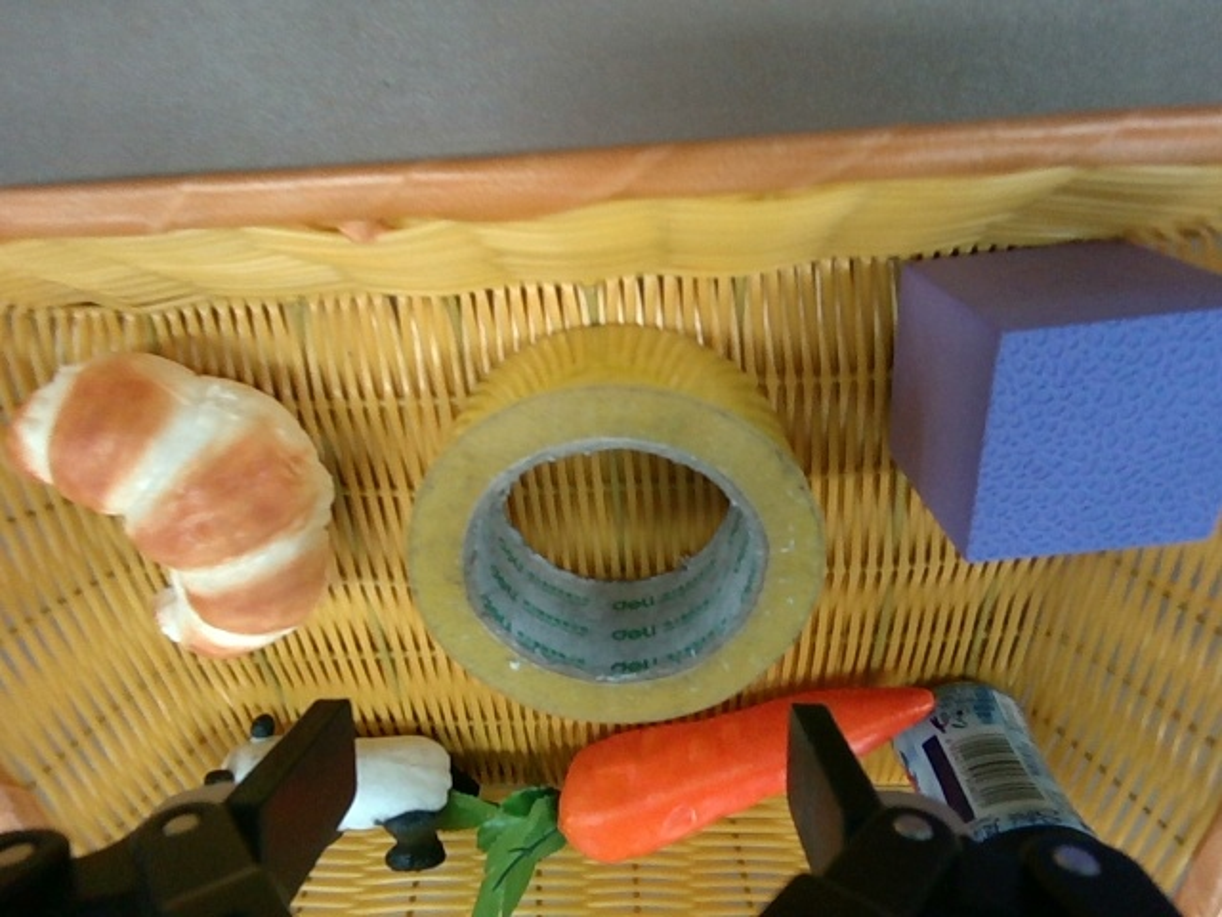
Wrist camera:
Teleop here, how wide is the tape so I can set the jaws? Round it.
0.11 m
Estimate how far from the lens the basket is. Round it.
The basket sits about 0.22 m away.
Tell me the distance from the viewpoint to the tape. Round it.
Roughly 0.23 m.
